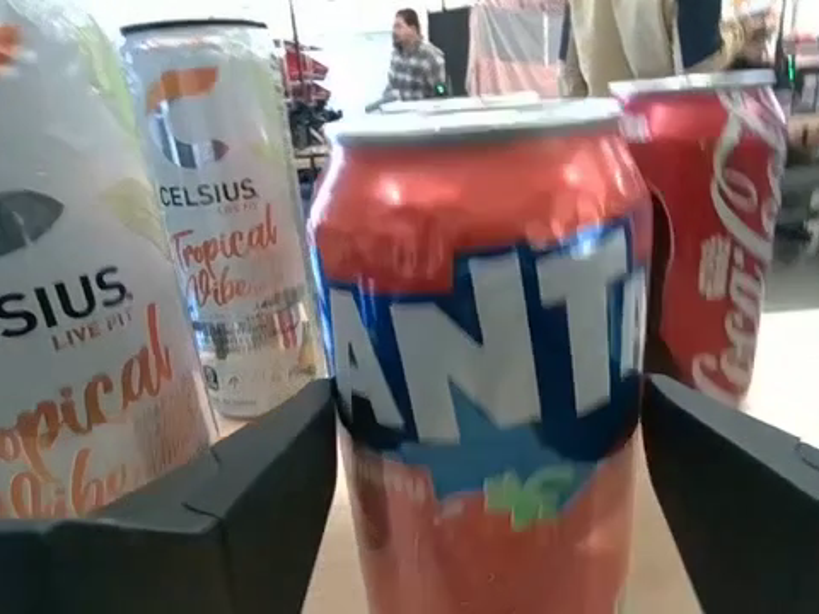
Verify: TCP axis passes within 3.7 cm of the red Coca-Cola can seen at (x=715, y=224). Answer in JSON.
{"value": false}
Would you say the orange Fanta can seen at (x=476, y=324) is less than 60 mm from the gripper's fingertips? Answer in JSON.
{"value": true}
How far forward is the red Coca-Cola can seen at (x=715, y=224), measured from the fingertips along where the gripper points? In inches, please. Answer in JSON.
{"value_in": 3.3}
